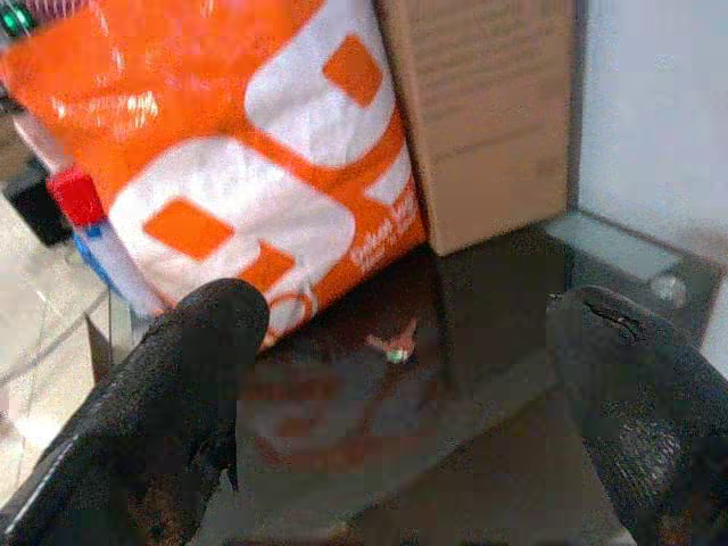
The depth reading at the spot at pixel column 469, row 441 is 14 inches.
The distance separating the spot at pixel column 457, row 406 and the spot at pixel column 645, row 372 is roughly 13 inches.
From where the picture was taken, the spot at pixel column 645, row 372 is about 3 inches away.
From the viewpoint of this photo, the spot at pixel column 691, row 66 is 15 inches away.
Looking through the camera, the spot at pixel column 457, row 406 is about 15 inches away.
